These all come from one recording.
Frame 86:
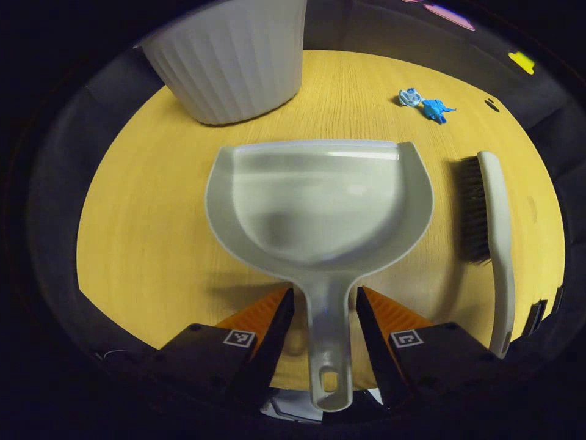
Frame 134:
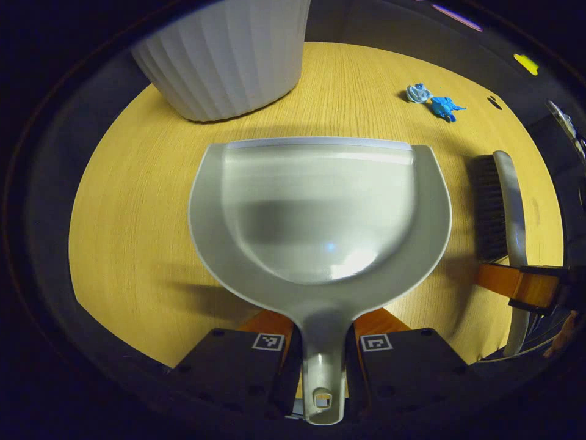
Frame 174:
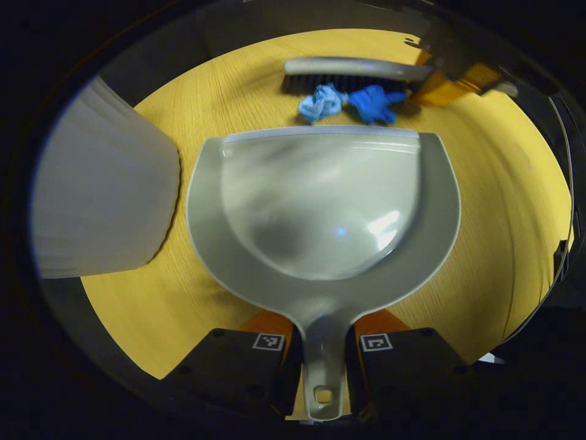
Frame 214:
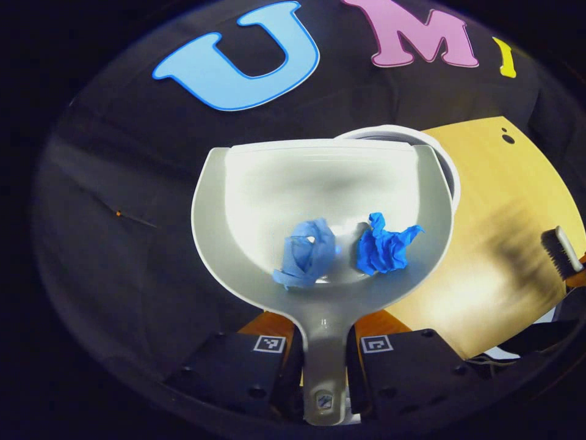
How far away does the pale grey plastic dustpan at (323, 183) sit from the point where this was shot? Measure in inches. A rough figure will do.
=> ~6 in
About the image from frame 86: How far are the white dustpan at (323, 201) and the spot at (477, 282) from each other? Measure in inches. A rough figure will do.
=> ~8 in
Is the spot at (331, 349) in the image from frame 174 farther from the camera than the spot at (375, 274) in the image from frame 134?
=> no
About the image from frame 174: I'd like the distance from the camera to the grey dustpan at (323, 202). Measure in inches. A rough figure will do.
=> ~6 in
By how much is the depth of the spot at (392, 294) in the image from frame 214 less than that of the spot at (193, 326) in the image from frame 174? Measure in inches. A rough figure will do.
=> 2 in
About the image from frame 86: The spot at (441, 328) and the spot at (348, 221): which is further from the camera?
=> the spot at (348, 221)
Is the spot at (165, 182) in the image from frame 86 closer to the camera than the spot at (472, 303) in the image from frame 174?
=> no
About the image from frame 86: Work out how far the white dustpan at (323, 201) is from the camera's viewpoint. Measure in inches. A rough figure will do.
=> ~7 in
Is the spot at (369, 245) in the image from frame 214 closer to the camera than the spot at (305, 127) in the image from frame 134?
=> yes
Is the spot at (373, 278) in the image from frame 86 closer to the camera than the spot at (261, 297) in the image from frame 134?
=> no
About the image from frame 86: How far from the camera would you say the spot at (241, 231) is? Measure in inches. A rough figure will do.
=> ~7 in
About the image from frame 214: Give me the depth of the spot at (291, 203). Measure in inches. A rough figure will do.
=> ~6 in
